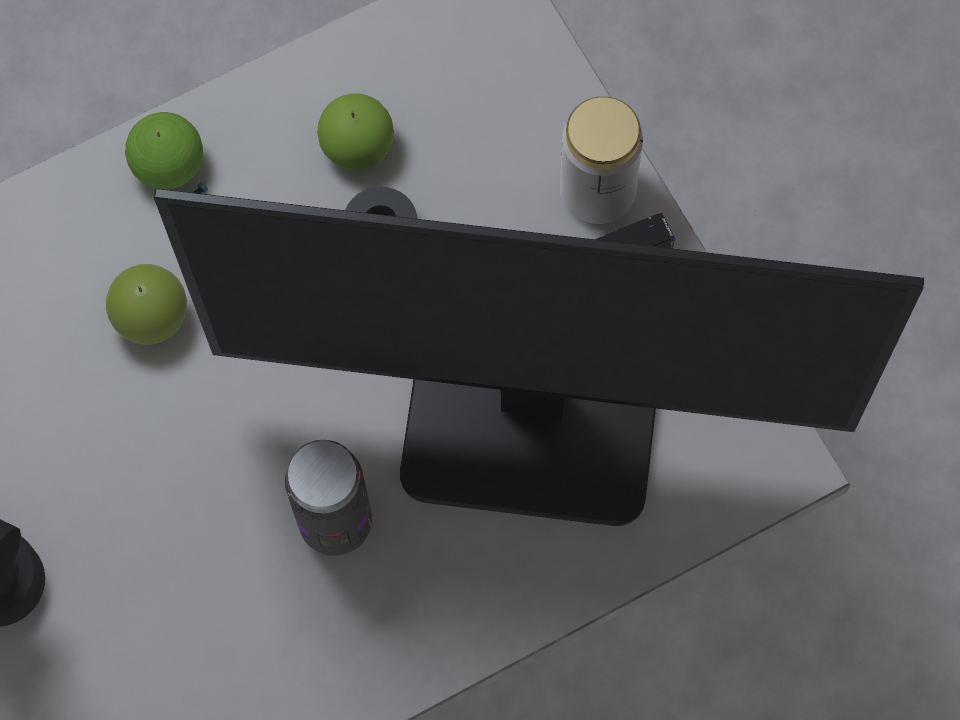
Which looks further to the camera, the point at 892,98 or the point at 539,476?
the point at 892,98

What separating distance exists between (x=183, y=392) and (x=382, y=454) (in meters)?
0.191

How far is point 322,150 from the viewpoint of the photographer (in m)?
2.091

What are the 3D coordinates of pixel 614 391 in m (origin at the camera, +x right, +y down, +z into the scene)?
(0.113, 0.027, 1.899)

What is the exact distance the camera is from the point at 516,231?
1614 millimetres

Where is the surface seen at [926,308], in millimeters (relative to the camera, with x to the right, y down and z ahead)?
(561, -65, 2836)

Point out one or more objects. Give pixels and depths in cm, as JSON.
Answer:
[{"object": "jar", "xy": [600, 160], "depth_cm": 196.7}]

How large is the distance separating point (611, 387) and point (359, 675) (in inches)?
13.27

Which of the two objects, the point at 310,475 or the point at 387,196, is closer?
the point at 310,475

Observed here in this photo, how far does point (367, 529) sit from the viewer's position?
1.979 meters

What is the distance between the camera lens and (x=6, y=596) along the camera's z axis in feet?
6.394

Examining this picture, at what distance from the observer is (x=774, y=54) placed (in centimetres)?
295.6

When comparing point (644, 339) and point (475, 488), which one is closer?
point (644, 339)

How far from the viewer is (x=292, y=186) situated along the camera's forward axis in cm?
211.1

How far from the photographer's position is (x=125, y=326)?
2.012m

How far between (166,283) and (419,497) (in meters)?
0.296

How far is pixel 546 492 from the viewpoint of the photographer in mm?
1999

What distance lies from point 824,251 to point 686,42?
340 mm
